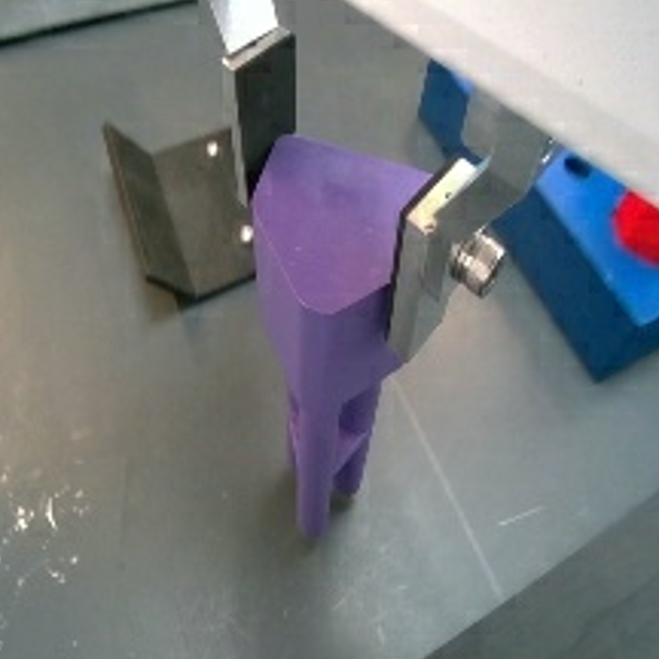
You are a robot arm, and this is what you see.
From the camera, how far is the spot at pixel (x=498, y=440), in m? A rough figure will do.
0.29 m.

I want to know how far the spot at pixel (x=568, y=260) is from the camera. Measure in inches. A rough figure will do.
12 in.

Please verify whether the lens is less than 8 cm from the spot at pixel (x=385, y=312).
No.

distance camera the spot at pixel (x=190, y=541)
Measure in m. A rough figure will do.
0.25 m.

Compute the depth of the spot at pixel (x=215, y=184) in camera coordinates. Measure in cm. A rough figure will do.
36 cm.

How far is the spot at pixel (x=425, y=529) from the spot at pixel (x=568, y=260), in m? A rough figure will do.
0.16 m.

